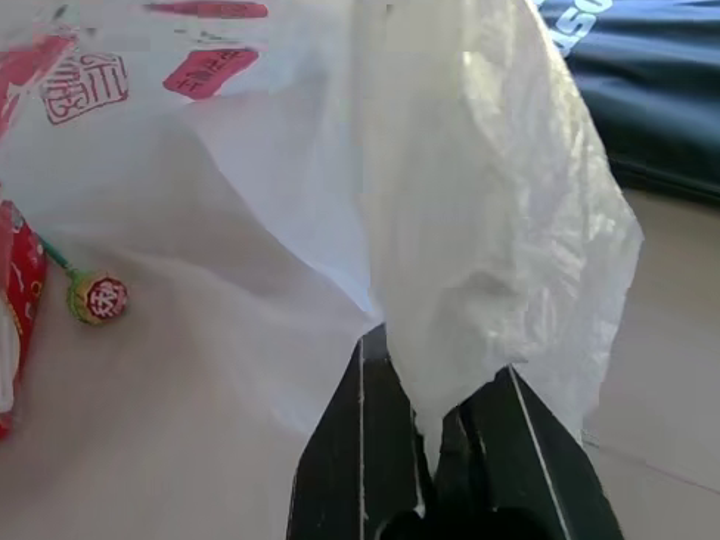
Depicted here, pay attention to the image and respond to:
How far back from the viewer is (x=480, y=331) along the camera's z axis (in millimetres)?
68

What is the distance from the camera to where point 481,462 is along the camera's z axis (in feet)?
0.20

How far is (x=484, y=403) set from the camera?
66 millimetres

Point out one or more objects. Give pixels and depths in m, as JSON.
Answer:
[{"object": "lollipop", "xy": [99, 297], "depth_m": 0.244}]

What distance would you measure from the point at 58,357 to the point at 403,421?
22.3 cm

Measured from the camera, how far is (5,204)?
24.6 centimetres

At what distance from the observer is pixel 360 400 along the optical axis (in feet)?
0.22

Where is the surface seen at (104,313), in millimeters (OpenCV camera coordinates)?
(-109, 19, 247)

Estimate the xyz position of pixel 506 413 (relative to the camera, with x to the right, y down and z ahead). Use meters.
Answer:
(0.016, 0.016, 0.065)

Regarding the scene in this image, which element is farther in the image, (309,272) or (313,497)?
(309,272)

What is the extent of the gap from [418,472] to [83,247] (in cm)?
25.1

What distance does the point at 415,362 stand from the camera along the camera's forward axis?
0.07m

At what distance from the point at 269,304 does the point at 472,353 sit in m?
0.19

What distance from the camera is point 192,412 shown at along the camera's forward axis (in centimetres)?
22.4

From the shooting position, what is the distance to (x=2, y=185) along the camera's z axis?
249mm

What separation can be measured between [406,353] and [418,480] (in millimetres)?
15
